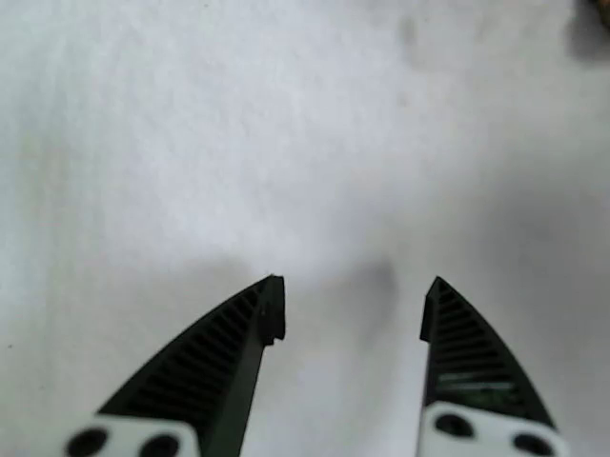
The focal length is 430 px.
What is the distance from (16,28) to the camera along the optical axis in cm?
16.3

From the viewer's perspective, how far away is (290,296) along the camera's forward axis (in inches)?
5.58

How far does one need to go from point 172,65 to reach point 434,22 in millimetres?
93

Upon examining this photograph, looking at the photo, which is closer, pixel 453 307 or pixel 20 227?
pixel 453 307

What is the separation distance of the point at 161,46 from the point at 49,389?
0.126 meters

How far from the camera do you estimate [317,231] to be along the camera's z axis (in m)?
0.143

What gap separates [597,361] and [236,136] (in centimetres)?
13.5

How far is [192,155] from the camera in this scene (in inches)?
5.93

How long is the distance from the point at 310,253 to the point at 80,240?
8.0cm

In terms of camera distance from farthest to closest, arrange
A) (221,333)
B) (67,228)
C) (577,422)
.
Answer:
(67,228) → (577,422) → (221,333)

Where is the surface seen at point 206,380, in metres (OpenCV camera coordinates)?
(-0.021, 0.032, 0.090)

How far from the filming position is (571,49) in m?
0.143

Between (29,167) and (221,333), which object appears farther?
(29,167)

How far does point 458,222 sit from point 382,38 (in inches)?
2.70

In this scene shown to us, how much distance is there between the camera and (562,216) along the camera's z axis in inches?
5.37

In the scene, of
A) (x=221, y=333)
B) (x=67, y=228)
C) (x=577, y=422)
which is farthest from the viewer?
(x=67, y=228)

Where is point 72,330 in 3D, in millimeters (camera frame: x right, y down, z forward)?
(-79, 35, 147)

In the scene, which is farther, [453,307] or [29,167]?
[29,167]

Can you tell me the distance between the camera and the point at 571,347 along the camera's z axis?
5.18 inches

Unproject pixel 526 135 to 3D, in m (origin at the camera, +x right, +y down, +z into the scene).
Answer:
(0.072, -0.030, 0.141)

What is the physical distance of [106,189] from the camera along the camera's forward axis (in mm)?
152

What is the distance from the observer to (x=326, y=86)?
149 mm

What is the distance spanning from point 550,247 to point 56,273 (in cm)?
16.4
